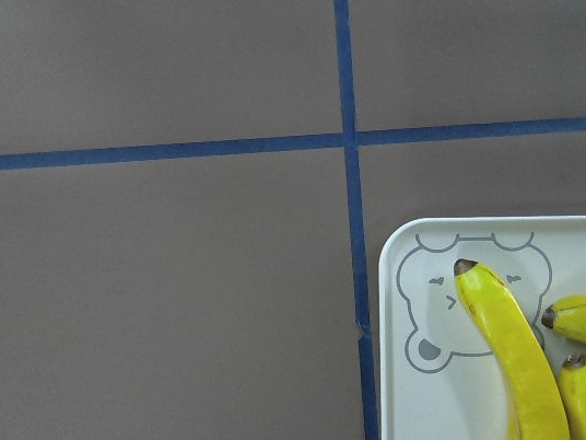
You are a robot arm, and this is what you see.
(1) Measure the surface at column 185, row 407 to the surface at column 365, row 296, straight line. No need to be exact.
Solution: That's roughly 15 centimetres.
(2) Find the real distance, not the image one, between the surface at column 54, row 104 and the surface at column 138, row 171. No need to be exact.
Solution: They're about 7 centimetres apart.
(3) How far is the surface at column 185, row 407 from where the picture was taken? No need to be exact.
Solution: Around 35 centimetres.
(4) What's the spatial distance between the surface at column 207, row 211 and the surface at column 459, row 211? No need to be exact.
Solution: ~18 centimetres
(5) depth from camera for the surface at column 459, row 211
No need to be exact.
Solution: It's about 36 centimetres away.
